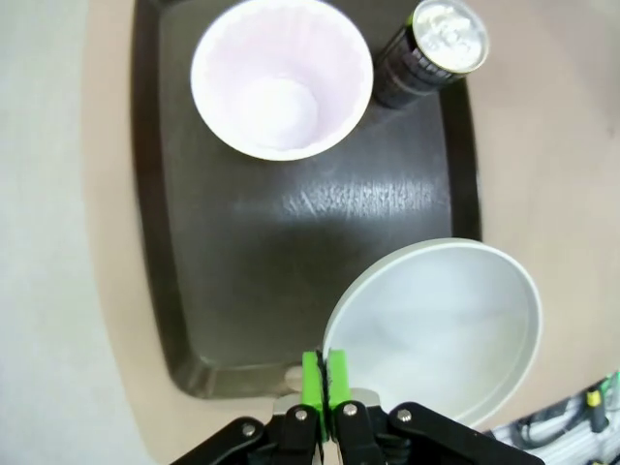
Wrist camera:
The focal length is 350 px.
Prompt: Seen from the camera, which is farther off, the spot at pixel (434, 400) or the spot at pixel (444, 115)?
a) the spot at pixel (434, 400)
b) the spot at pixel (444, 115)
Response: b)

Prompt: From the camera, how far is the spot at pixel (132, 308)?
a) 491 millimeters
b) 291 millimeters
Response: b)

Prompt: How far into the scene is the spot at pixel (318, 246), counting from the camera?
a) 137 millimeters
b) 298 millimeters
c) 646 millimeters
Response: b)

